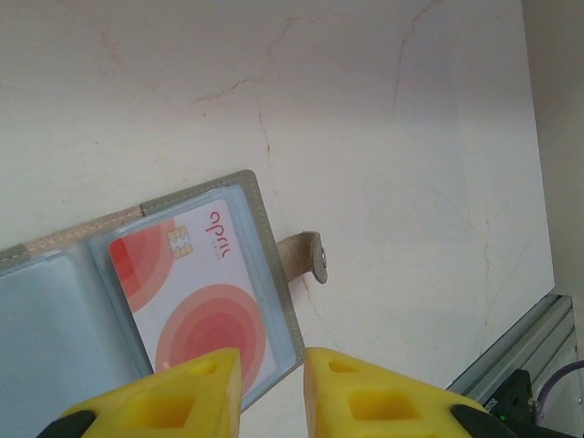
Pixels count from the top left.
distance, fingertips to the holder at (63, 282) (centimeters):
8
